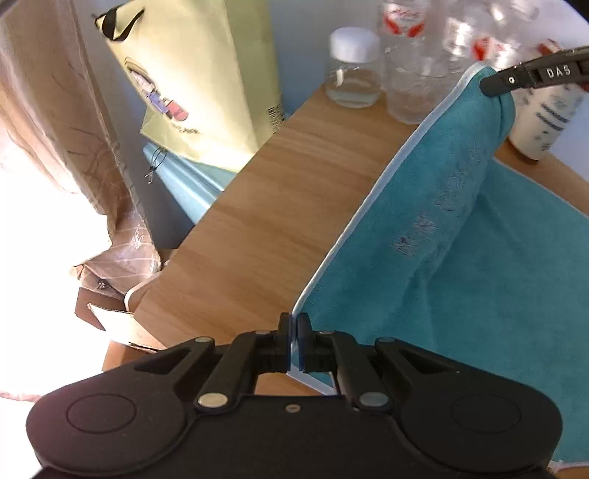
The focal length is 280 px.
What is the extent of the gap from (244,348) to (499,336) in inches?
10.39

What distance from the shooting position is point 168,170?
0.590 meters

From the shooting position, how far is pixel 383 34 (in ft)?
0.918

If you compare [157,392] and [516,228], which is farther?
[516,228]

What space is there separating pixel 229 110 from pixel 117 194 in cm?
61.3

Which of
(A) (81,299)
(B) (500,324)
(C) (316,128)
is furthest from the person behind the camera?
(A) (81,299)

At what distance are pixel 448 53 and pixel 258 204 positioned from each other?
32.9 cm

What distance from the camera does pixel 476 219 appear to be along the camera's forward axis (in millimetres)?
277

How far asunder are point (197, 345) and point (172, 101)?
1.485ft

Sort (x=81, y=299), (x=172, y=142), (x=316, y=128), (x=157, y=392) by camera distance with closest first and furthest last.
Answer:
(x=157, y=392) → (x=316, y=128) → (x=172, y=142) → (x=81, y=299)

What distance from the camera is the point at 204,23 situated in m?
0.242

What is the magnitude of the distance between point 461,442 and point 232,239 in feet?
0.965

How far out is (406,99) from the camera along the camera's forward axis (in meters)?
0.323

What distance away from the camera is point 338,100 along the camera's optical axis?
14.59 inches

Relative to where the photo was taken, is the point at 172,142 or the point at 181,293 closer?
the point at 181,293

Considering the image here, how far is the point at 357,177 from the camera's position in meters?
0.326

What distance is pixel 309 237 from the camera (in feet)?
0.975

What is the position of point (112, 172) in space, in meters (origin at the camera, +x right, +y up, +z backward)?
(-0.547, 0.244, -0.682)

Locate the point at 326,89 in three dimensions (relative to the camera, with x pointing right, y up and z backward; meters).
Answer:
(0.049, 0.250, -0.370)

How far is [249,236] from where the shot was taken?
1.010 ft

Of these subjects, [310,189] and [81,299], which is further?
[81,299]

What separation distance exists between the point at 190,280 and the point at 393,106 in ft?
1.159

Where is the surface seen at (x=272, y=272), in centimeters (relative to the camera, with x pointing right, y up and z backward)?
(-2.3, -2.0, -28.5)
